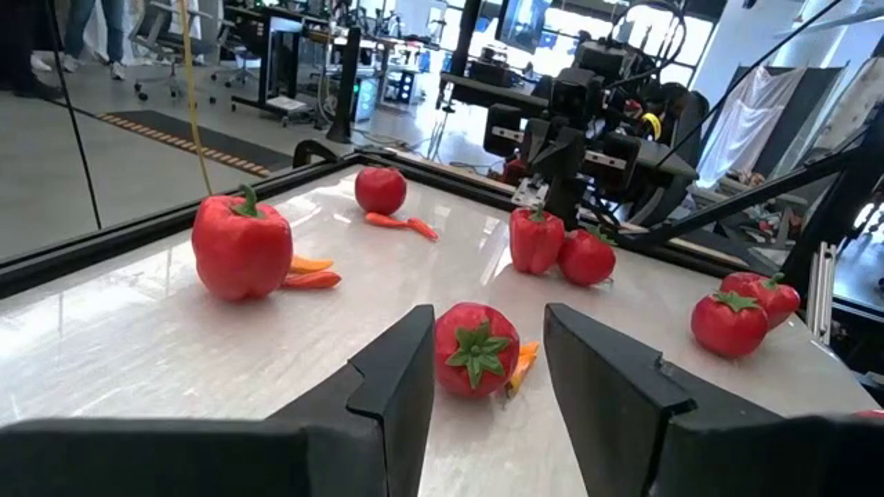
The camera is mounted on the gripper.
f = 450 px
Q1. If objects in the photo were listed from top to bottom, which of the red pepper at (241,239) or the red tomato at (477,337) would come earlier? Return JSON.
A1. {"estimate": "the red pepper"}

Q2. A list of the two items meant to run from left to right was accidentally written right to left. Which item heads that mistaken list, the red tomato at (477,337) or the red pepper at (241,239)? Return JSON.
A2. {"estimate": "the red tomato"}

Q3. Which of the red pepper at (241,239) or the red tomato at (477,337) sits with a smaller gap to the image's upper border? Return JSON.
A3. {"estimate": "the red pepper"}

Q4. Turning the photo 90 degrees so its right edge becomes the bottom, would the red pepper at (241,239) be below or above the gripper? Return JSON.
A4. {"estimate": "above"}

